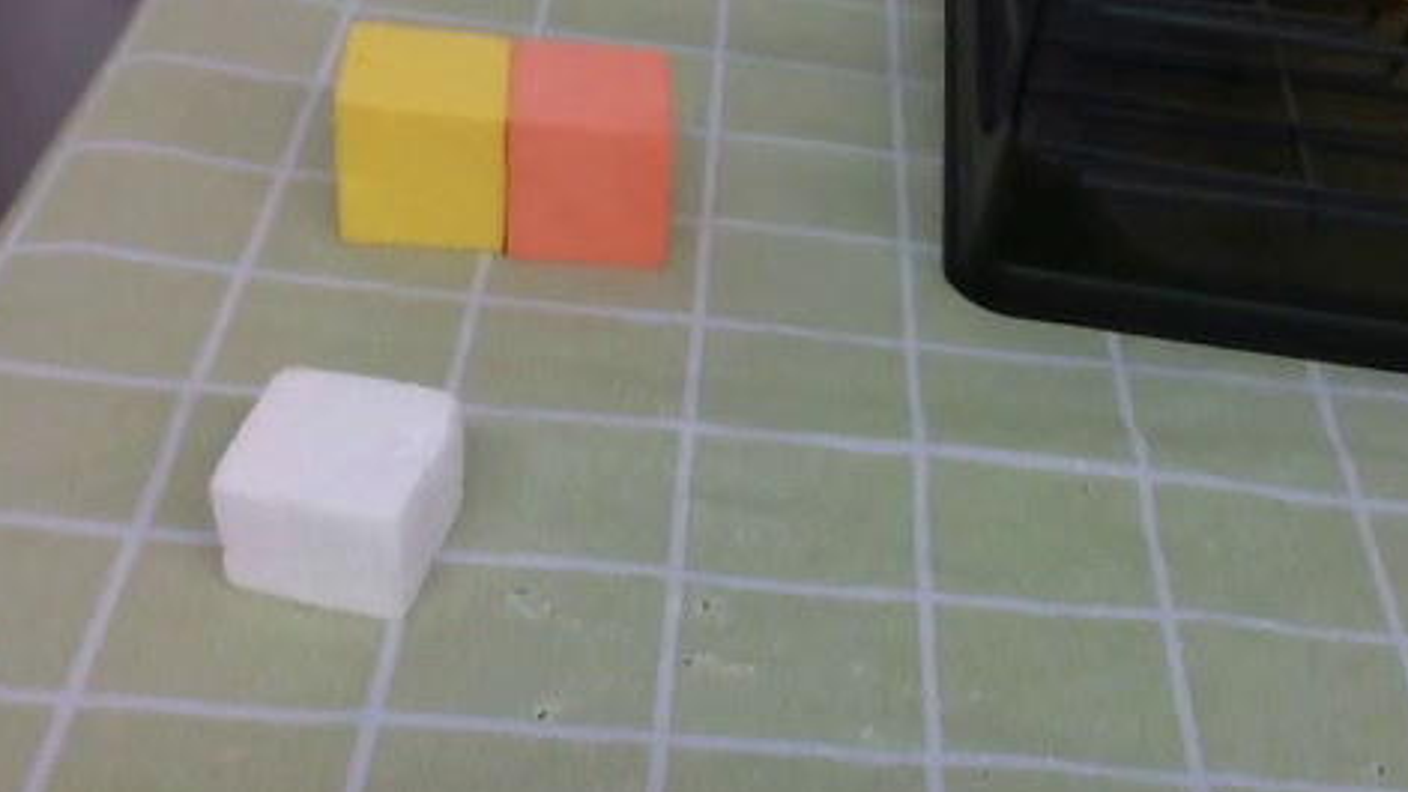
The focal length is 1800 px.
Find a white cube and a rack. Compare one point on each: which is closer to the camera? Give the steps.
White cube: pixel (336, 491), depth ~ 31.8 cm
Rack: pixel (1307, 294), depth ~ 42.5 cm
Depths: 31.8 < 42.5
Closer: white cube
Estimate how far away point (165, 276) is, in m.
0.397
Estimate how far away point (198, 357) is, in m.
0.378
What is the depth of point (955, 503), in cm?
37.7
